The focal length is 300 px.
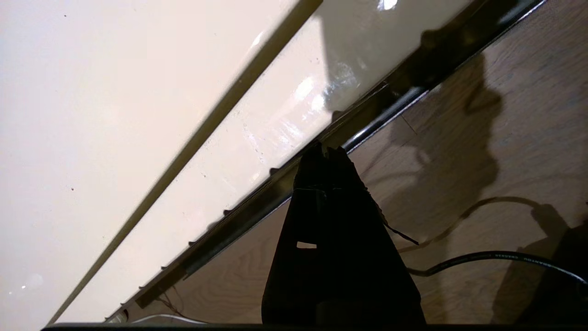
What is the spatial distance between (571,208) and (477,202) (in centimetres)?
12.2

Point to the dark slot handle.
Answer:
(368, 128)

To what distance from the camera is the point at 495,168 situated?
47.9 centimetres

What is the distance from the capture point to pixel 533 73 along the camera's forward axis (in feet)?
1.406

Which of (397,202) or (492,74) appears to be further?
(397,202)

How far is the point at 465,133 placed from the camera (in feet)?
1.576

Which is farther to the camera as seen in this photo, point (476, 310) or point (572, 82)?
point (476, 310)

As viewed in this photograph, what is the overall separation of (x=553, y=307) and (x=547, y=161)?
0.234 meters

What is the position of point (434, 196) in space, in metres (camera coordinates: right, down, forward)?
(0.239, 0.048, 0.525)

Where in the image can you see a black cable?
[496, 257]

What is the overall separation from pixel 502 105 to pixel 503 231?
20.1cm

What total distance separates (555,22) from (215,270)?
77.3 centimetres

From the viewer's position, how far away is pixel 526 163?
463 millimetres

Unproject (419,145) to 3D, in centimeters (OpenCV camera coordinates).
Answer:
(20.8, -3.9, 51.0)

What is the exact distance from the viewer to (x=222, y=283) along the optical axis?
2.426 ft

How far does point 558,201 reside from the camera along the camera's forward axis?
455 millimetres

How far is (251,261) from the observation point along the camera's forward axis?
67.4 cm

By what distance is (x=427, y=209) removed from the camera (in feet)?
1.755
